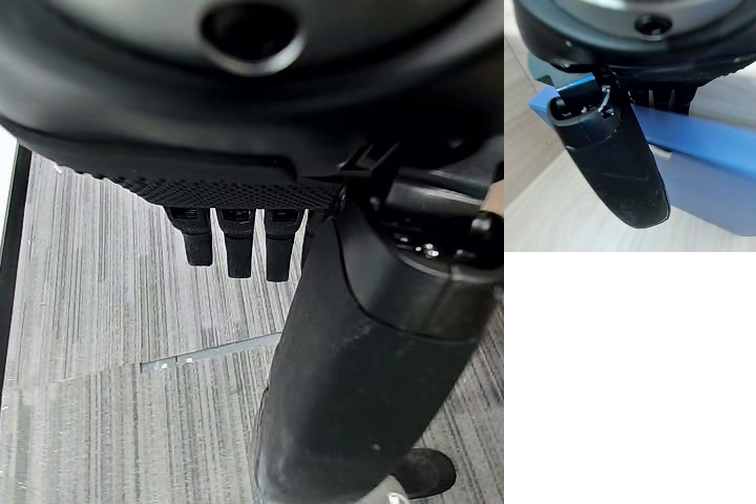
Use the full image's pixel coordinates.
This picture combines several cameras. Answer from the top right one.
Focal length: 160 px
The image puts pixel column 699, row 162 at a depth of 9.6 centimetres.
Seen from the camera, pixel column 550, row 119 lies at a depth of 6.3 centimetres.
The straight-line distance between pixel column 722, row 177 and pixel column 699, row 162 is 2.2 centimetres.
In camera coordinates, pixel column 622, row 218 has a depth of 9.8 centimetres.
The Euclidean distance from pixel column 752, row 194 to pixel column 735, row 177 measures 2.6 centimetres.
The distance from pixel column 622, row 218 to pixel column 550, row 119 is 7.4 centimetres.
